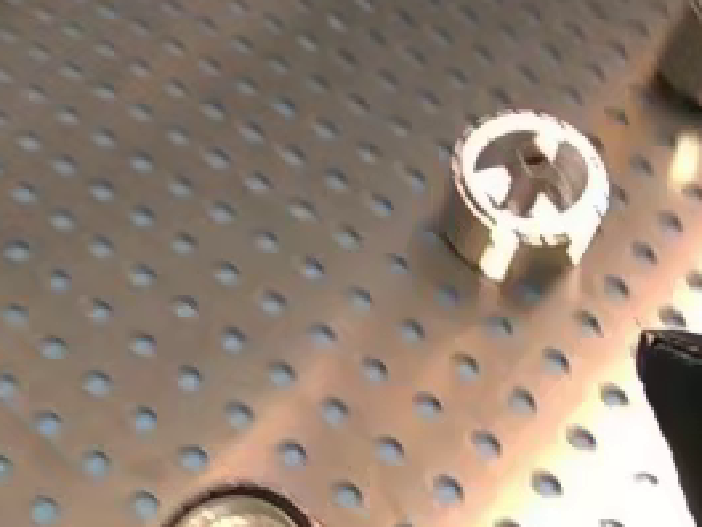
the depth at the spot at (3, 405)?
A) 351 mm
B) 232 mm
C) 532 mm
B)
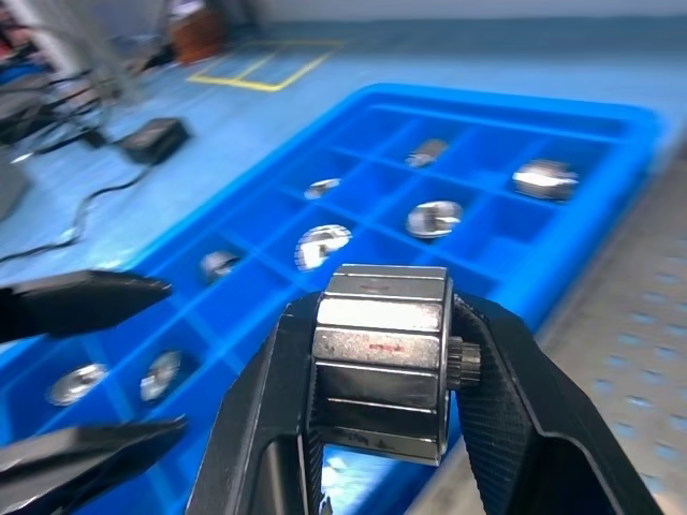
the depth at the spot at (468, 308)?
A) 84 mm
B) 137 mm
A)
